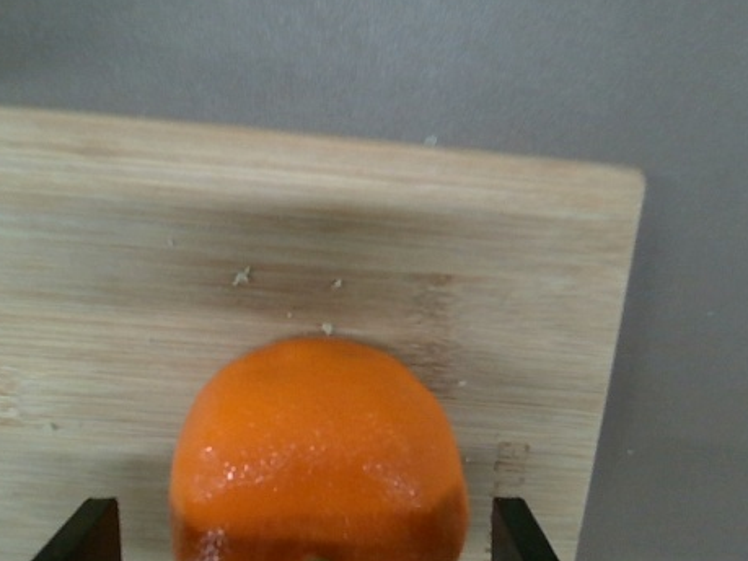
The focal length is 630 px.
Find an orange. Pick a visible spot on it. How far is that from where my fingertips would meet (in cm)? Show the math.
Where the fingertips would meet: pixel (307, 511), depth ≈ 16.4 cm
Orange: pixel (318, 501), depth ≈ 13.2 cm
Ahead = object depth - fingertip depth = 13.2 - 16.4 = -3.2 cm
Right of the fingertips ≈ 0.4 cm
Down from the fingertips ≈ -1.4 cm
Straight-line distance = √(ahead² + right² + down²) = √((-3.2)² + 0.4² + (-1.4)²) = 3.5 cm
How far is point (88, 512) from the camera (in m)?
0.14
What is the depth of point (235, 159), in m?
0.17
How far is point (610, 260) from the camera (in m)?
0.18
